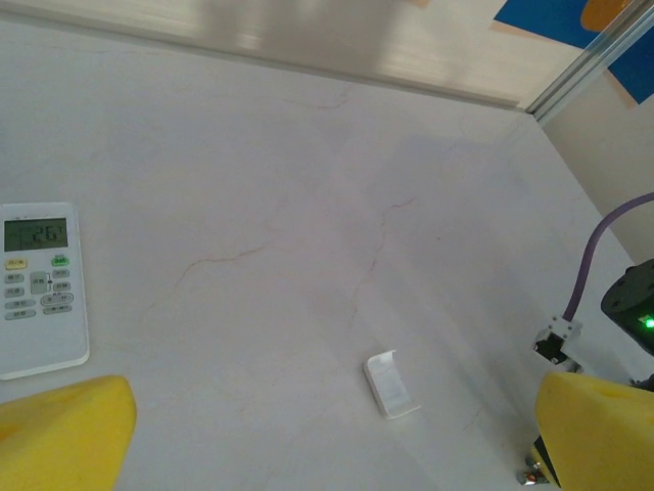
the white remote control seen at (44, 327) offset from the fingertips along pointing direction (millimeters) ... 152
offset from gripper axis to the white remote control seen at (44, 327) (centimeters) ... 20 to the left / 10 down
